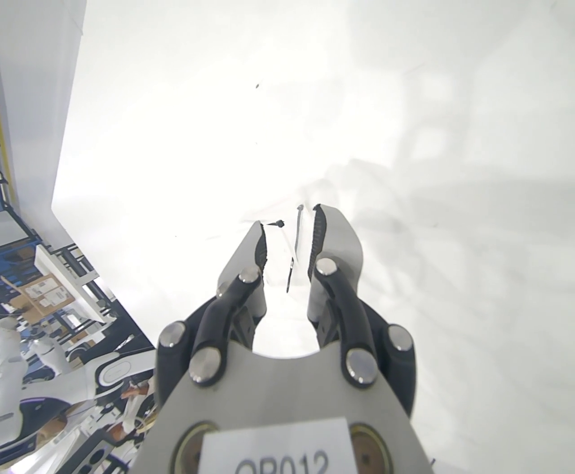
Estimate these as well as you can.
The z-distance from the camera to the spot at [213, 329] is 6.5 cm.
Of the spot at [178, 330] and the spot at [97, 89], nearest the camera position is the spot at [178, 330].
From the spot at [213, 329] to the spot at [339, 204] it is 11.4 cm.
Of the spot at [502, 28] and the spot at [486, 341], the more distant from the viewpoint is the spot at [486, 341].
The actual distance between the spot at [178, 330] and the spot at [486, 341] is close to 19.1 cm.
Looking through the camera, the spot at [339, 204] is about 15.2 cm away.
